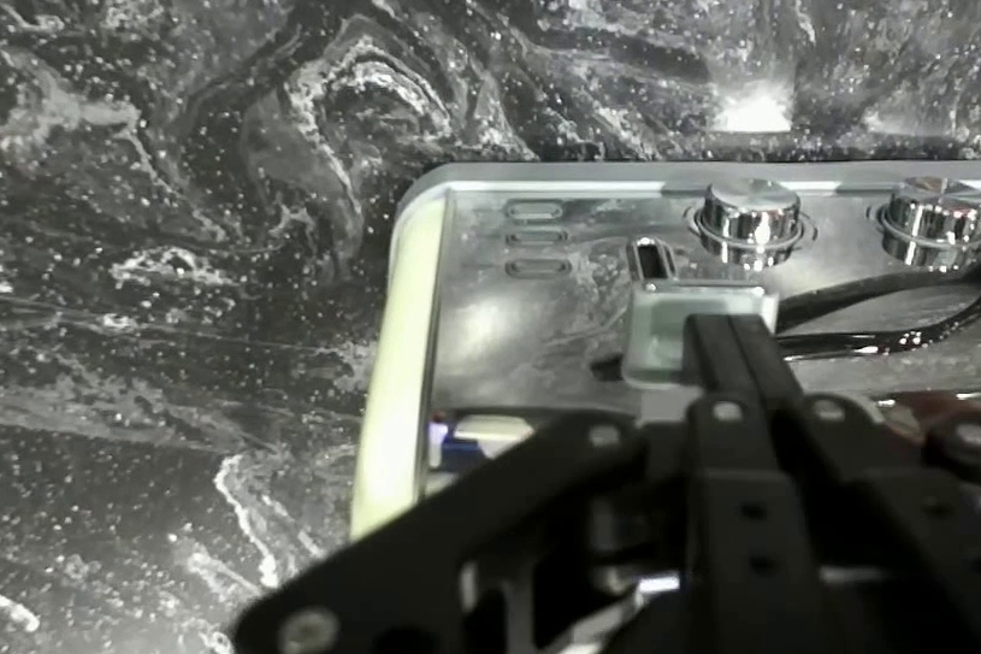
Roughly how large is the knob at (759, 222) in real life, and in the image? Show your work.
Actual size ≈ 3.1 cm
Edges: (693, 222), (801, 222)
Size in the image = 801 - 693 = 108 px
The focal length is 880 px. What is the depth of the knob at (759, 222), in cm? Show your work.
Distance = focal length * actual size / size in the image = 880 * 3.1 / 108 = 25.3 cm
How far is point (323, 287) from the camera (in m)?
0.33
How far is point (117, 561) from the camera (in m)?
0.38
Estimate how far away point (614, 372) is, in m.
0.20
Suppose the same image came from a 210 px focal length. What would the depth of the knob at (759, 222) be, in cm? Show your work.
Distance = focal length * actual size / size in the image = 210 * 3.1 / 108 = 6.0 cm
